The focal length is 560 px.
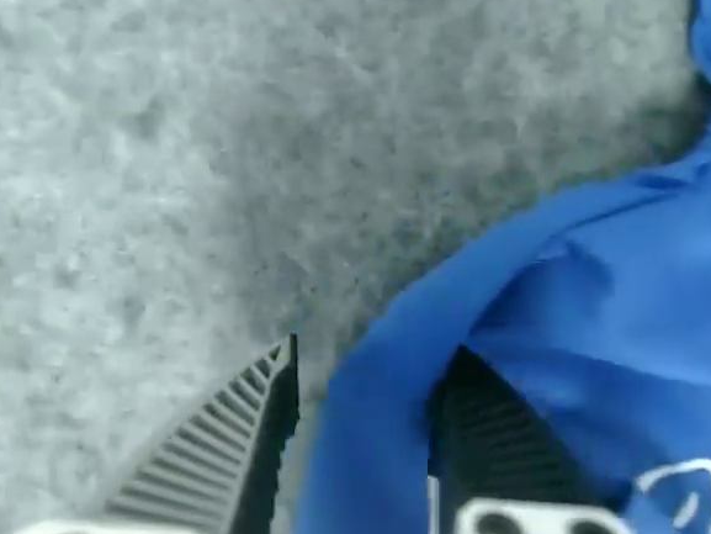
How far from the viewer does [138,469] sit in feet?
0.284

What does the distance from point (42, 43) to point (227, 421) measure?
8.6 cm

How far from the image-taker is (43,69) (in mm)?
115

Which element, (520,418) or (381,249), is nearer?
(520,418)

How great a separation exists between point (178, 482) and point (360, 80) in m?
0.084

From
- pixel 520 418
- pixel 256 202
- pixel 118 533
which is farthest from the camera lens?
pixel 256 202

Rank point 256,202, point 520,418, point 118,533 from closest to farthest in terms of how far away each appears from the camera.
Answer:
point 118,533
point 520,418
point 256,202

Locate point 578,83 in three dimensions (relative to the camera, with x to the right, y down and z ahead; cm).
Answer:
(4.8, -3.9, 12.0)

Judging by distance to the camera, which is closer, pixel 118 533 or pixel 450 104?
pixel 118 533

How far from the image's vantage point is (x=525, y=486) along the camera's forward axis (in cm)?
8.5

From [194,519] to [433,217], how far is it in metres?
0.078

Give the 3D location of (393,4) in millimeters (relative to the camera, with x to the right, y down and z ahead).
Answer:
(8, -54, 115)

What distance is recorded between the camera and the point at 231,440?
95 millimetres

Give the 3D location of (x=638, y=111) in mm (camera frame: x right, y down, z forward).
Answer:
(61, -34, 122)

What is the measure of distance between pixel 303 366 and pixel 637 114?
0.308ft

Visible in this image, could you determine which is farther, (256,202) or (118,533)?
(256,202)

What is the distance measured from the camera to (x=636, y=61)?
11.9 centimetres

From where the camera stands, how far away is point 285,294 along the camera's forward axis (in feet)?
0.423

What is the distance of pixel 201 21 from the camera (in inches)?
4.48

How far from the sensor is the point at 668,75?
0.120 metres

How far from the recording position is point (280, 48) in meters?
0.116

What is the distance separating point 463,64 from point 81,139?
8.3 centimetres

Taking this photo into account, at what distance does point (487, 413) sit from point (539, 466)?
0.67 inches
